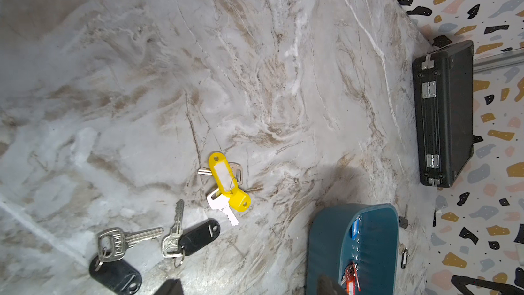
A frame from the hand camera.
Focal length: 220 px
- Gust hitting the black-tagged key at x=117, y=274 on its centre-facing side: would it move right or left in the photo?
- left
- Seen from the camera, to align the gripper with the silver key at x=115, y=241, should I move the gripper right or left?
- left
